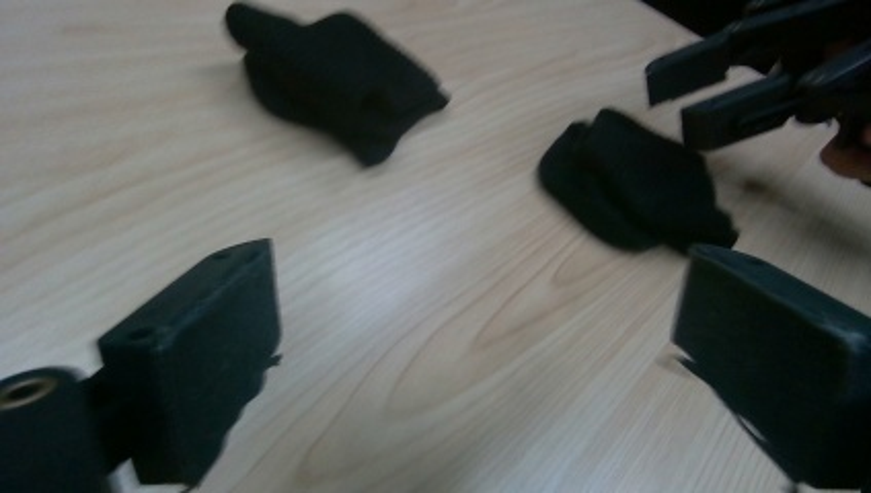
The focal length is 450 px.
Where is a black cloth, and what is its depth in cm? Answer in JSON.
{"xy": [621, 175], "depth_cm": 21.0}
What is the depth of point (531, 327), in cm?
16.6
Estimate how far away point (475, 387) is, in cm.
14.4
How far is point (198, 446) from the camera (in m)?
0.065
